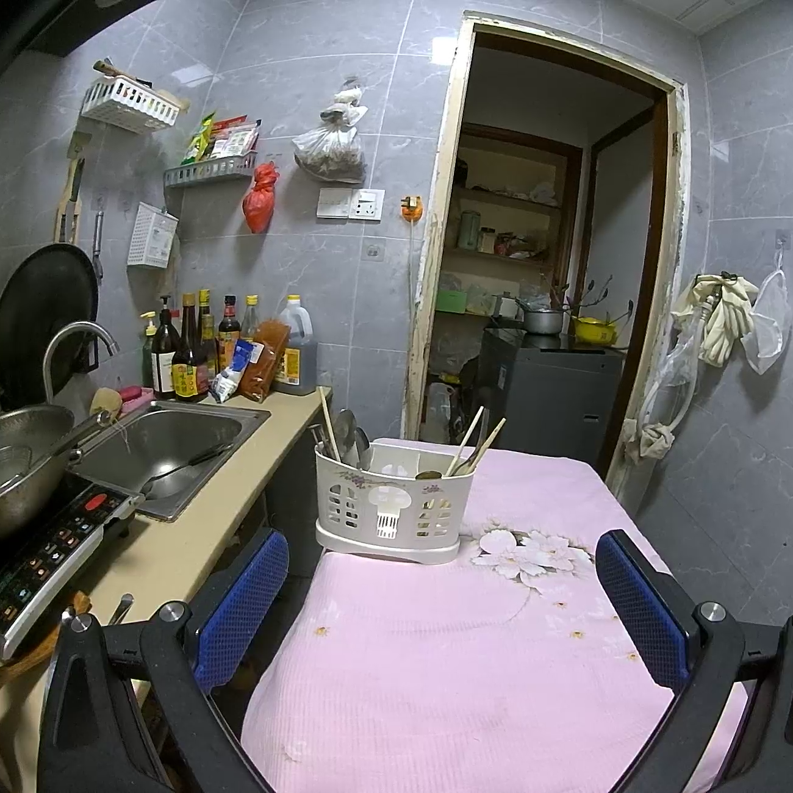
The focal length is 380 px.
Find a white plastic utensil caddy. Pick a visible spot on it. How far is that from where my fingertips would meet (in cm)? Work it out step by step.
Where the fingertips would meet: pixel (441, 523), depth ≈ 13.1 cm
White plastic utensil caddy: pixel (382, 510), depth ≈ 41.5 cm
Ahead = object depth - fingertip depth = 41.5 - 13.1 = 28.4 cm
Right of the fingertips ≈ -6.8 cm
Down from the fingertips ≈ 6.2 cm
Distance = sqrt(ahead^2 + right^2 + down^2) = sqrt(28.4^2 + (-6.8)^2 + 6.2^2) = 29.9 cm
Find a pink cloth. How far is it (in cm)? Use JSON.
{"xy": [443, 678], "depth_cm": 29.1}
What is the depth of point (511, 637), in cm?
34.5
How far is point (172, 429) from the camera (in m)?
0.732
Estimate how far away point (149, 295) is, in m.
0.732
